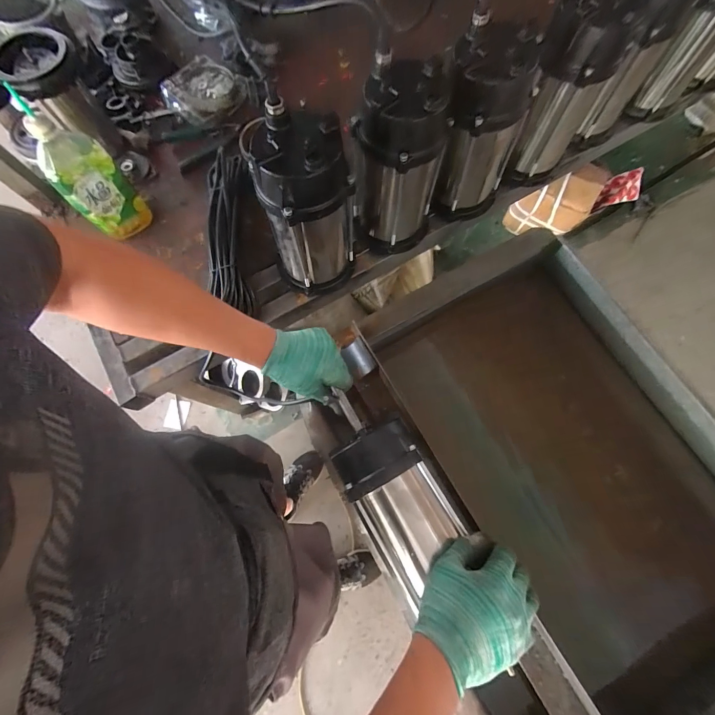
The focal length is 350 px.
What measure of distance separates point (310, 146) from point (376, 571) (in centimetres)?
125.7

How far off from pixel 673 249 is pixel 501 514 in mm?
1576

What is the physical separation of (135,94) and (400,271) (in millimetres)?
927

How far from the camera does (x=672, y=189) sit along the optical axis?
174.7 centimetres

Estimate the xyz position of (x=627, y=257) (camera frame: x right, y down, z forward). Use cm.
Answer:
(120.5, -44.7, 154.6)

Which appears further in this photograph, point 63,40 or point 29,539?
point 63,40

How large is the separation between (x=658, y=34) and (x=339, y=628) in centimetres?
167.9

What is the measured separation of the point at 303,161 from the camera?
0.408 metres

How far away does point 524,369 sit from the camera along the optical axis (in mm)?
787

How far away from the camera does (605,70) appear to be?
50.3 cm

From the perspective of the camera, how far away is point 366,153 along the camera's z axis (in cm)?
48.9

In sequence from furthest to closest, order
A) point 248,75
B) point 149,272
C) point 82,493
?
1. point 248,75
2. point 149,272
3. point 82,493

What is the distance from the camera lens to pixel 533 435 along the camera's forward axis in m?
0.786

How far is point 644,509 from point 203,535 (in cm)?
79.7

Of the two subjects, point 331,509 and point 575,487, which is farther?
point 331,509

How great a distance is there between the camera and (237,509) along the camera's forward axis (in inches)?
14.79

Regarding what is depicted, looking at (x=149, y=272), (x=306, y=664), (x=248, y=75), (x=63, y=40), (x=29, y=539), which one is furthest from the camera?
(x=306, y=664)

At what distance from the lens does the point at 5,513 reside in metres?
0.167

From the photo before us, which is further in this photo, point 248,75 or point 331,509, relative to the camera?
point 331,509

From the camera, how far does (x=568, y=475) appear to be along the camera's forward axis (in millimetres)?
746

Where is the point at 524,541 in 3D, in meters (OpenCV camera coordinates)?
(0.347, 0.384, 0.722)

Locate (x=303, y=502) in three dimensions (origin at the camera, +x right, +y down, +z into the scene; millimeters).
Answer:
(-201, 540, 1290)

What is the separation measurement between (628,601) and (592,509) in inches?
6.02
